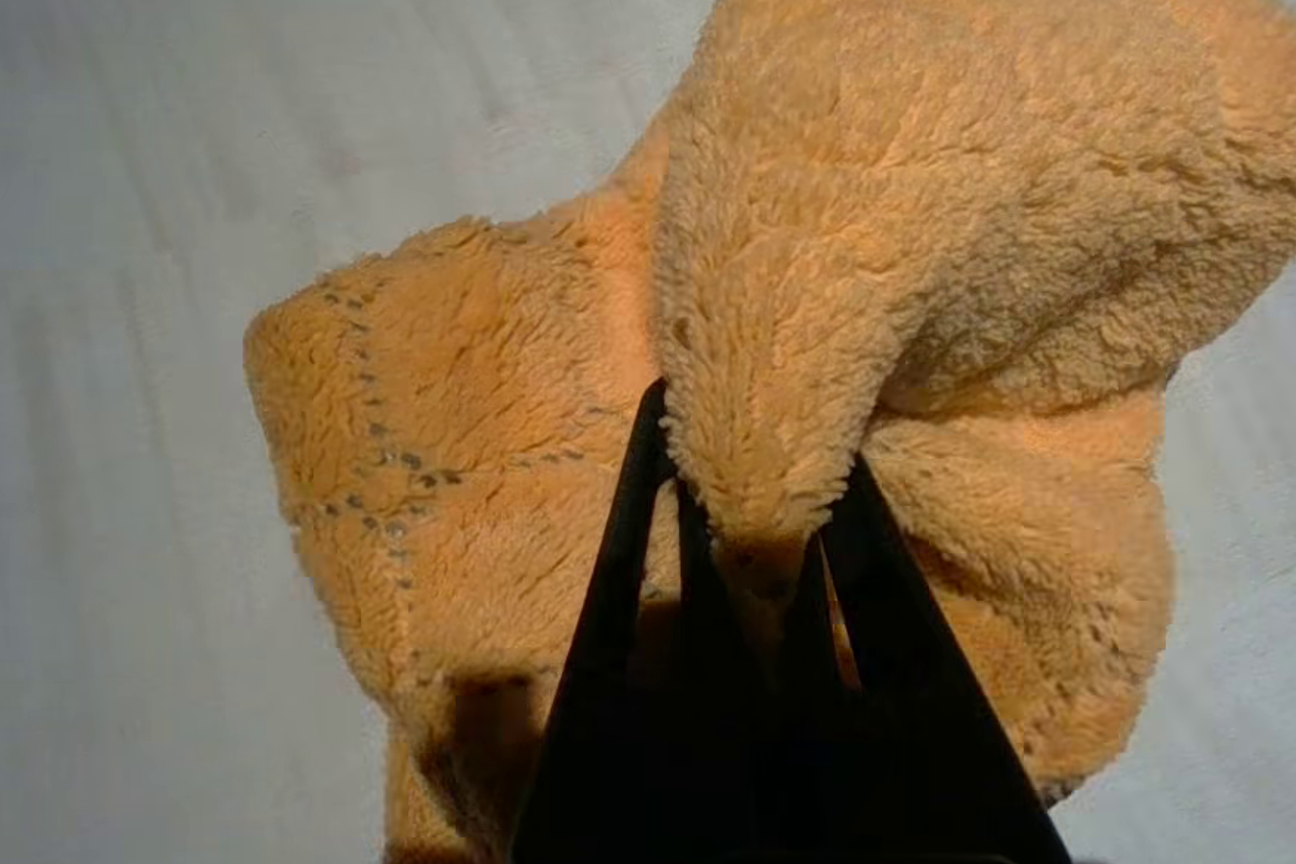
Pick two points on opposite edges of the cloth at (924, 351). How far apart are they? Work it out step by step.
True span ≈ 13.6 cm
Edge pixels: (277, 488), (1277, 277)
Apparent span = √((1277 − 277)² + (488 − 277)²) = 1022 px
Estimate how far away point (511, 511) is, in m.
0.13
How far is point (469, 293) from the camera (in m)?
0.14
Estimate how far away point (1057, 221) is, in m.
0.10
